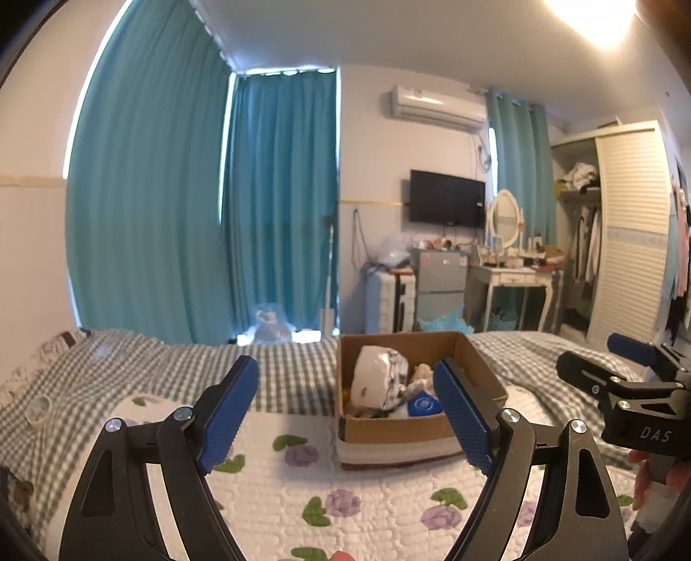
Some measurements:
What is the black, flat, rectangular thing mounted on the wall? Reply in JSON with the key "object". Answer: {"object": "television"}
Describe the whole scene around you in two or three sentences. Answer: You are in a lived-in bedroom with pale walls and long teal curtains. A bed with floral and checkered bedding fills the foreground, with an open cardboard box of assorted items on it. Along the far side are a suitcase, a small fridge, a white dressing table with an oval mirror, and an open wardrobe with clothes.
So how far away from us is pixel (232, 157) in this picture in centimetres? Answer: 182
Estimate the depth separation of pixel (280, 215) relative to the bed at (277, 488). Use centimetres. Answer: 177
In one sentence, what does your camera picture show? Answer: It shows a bedroom seen from over a bed, with an open box of items on the bedding and gripper fingers in the foreground.
